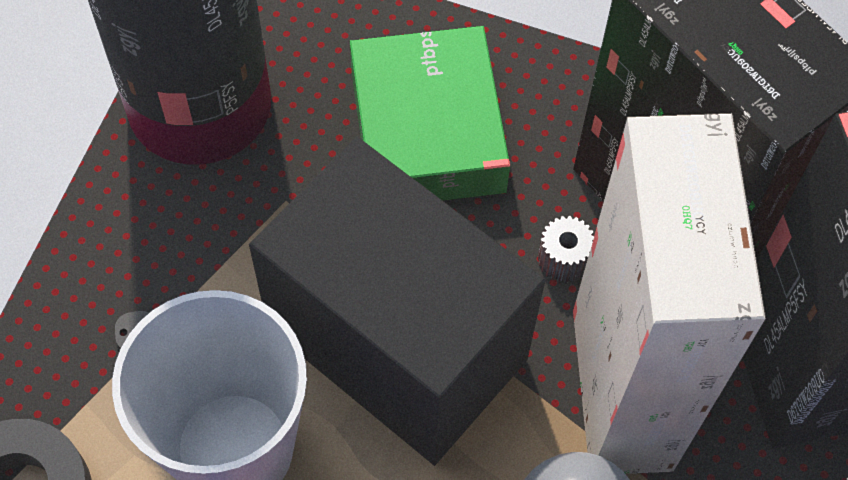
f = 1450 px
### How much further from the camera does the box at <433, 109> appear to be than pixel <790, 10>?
13.0cm

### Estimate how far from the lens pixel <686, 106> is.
61.2cm

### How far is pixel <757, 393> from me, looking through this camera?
69.2cm

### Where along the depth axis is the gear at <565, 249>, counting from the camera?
70.4cm

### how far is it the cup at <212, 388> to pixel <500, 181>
17.7cm

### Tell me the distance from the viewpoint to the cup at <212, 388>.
67.8cm

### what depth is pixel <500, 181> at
72.9cm

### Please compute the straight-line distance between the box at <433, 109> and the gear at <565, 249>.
9.8cm

